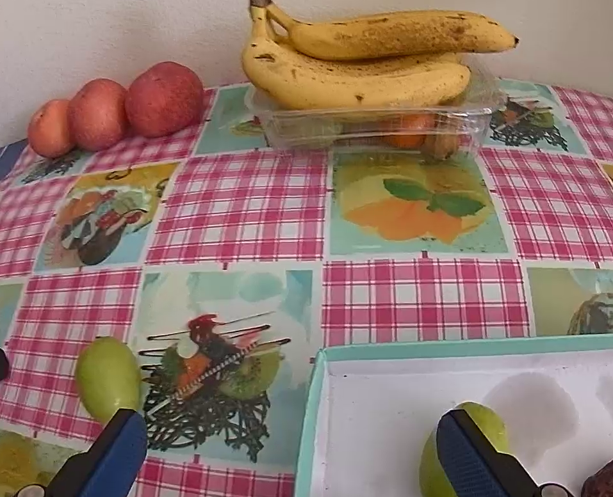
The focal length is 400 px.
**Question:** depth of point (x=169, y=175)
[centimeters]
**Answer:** Its depth is about 30.8 centimeters.

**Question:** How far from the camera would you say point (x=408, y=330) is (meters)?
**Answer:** Roughly 0.204 meters.

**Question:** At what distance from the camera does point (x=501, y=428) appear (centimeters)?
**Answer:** Depth: 13.6 centimeters.

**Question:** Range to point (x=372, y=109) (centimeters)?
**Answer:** It's 23.9 centimeters away.

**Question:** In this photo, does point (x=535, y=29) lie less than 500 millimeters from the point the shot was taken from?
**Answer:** yes

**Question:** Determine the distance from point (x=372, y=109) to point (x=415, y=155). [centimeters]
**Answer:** roughly 6.6 centimeters

